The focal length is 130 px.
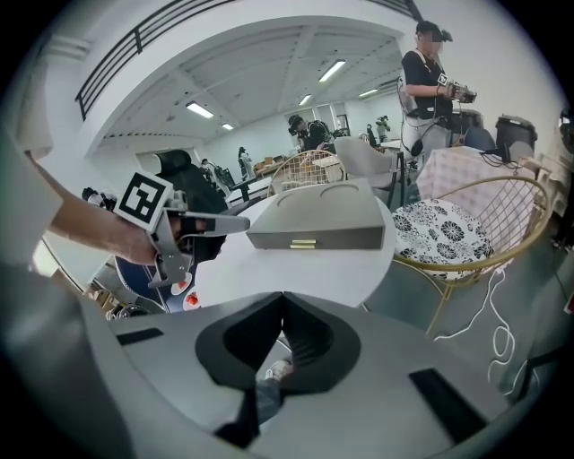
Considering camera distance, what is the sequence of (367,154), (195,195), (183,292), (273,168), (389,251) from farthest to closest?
(273,168) > (195,195) > (367,154) > (183,292) > (389,251)

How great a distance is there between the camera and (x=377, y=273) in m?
0.153

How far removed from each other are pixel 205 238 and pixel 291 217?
0.516 feet

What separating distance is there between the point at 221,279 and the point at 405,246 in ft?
1.672

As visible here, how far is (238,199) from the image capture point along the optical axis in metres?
1.554

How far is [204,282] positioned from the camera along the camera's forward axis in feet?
0.822

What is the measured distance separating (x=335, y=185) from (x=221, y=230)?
265mm

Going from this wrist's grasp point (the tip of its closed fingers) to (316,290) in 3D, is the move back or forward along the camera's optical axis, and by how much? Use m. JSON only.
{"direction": "forward", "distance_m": 0.060}

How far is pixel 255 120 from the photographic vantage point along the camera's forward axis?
4470mm

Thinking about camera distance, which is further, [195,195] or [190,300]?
[195,195]

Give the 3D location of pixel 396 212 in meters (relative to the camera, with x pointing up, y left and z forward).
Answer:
(0.058, -0.479, 0.485)

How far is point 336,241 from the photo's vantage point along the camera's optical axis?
0.197 metres

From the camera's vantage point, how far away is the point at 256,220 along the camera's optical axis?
0.955 feet

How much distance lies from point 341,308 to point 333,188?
10.68 inches

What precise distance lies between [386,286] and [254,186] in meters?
1.690

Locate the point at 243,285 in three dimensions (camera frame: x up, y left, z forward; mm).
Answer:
(-101, 71, 214)

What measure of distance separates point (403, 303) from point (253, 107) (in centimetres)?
555.0

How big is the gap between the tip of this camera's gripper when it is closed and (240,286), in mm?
137

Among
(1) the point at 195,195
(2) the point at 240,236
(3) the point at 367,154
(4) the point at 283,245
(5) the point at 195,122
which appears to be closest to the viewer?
(4) the point at 283,245

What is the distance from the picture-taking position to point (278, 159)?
533.1 centimetres

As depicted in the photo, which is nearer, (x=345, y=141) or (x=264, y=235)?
(x=264, y=235)

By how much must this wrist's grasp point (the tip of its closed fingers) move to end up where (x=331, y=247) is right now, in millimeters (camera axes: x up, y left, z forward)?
(19, -80, 102)

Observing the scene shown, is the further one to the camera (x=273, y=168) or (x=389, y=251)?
(x=273, y=168)

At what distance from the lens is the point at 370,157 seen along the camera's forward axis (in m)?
0.714

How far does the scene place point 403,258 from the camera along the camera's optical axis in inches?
10.85

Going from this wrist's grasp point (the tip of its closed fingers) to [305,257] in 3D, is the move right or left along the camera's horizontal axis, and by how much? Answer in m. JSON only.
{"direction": "right", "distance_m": 0.040}

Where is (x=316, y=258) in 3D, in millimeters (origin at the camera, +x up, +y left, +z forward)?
(-52, -49, 211)
